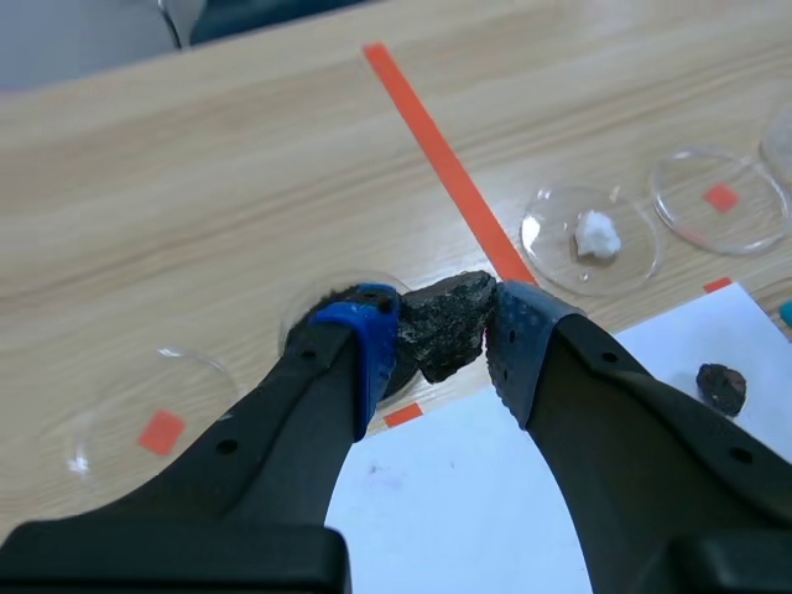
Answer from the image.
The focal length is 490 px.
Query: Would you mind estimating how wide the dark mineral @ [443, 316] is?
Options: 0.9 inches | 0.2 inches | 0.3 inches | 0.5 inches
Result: 0.9 inches
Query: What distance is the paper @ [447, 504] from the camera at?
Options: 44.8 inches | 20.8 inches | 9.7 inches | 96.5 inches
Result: 9.7 inches
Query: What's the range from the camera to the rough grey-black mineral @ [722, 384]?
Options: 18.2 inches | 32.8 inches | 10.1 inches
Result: 10.1 inches
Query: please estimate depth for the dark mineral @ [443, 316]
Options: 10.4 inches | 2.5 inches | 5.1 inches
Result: 5.1 inches
